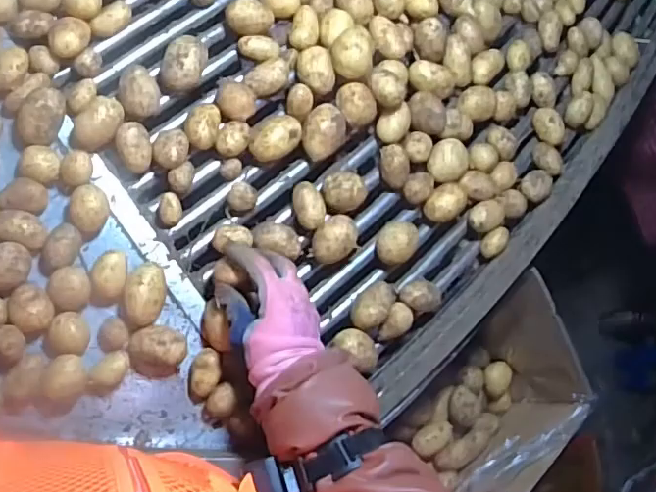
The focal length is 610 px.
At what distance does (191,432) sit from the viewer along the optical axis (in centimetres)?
61.1

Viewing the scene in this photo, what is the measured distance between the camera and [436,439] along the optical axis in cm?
82.1

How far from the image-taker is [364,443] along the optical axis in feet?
1.613

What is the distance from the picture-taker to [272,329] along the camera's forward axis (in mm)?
548

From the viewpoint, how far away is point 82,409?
1.861 ft

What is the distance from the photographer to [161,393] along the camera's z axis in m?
0.600

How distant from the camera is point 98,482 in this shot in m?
0.304
